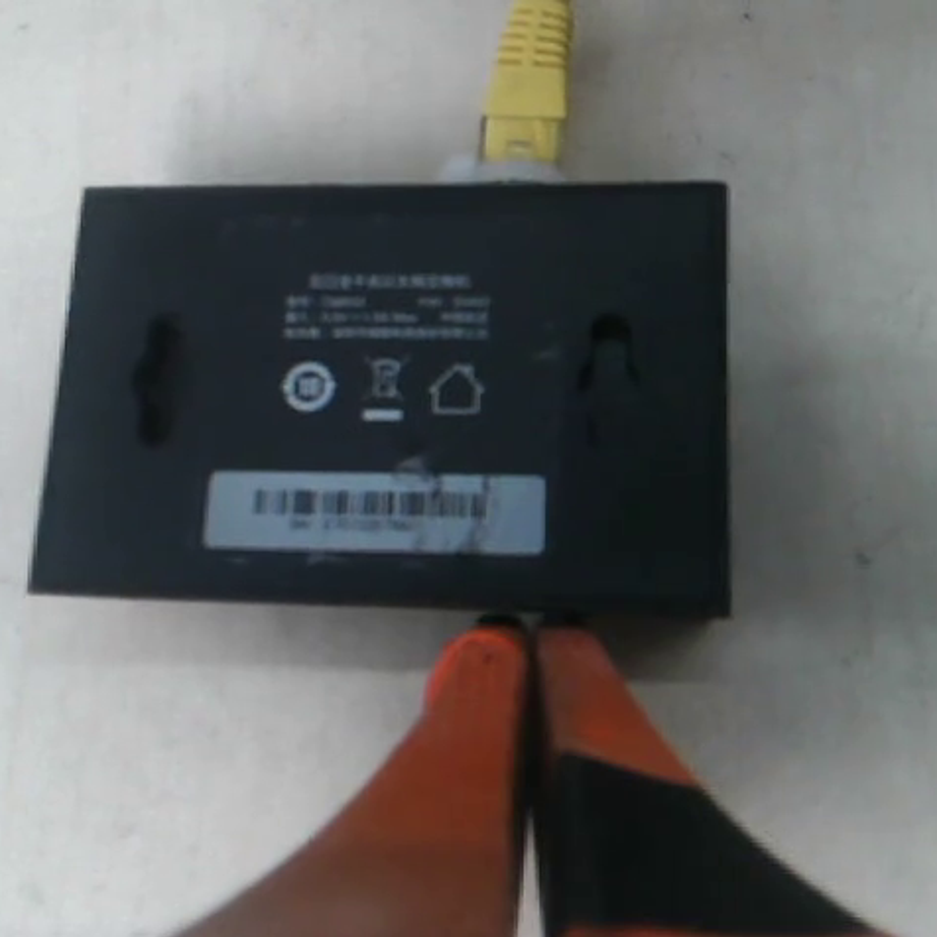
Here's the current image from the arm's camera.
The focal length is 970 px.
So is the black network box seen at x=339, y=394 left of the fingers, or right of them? Left.
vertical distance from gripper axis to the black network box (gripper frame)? 3.8 cm up.
